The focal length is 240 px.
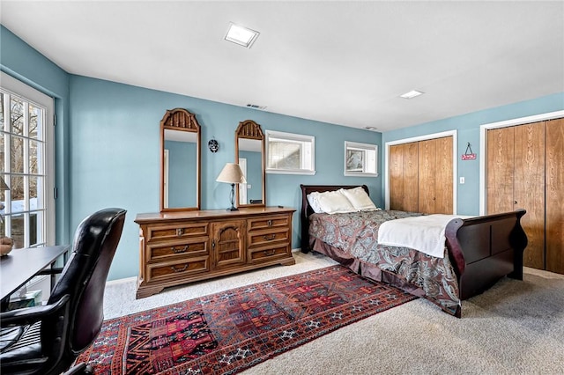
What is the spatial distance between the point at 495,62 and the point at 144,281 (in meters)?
4.12

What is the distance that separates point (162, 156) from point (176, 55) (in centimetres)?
126

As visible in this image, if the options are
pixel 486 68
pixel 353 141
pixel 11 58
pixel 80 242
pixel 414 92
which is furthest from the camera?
pixel 353 141

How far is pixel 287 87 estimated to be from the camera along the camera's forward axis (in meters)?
2.99

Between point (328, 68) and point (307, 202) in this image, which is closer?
point (328, 68)

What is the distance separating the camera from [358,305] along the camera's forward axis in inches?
92.1

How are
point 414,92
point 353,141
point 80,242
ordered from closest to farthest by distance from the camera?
point 80,242, point 414,92, point 353,141

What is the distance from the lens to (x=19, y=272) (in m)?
1.23

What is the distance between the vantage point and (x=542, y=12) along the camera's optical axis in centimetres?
169

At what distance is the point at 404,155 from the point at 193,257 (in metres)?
4.35

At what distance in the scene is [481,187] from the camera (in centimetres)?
378

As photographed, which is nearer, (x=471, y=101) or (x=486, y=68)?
(x=486, y=68)

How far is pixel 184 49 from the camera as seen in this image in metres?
2.18

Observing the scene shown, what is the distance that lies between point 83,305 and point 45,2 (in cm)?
197

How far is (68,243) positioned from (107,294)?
0.72 m

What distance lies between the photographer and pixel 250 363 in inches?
62.0

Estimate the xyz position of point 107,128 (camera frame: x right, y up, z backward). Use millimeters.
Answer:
(-2017, 686, -2807)

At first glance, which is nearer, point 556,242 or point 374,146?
point 556,242

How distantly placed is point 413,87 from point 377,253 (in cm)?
205

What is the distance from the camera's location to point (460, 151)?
4.04 meters

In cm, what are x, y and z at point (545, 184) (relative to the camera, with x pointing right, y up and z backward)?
(352, 4, -325)

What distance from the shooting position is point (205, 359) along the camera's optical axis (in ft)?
5.32

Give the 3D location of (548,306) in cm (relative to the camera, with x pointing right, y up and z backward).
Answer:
(249, -112, -228)
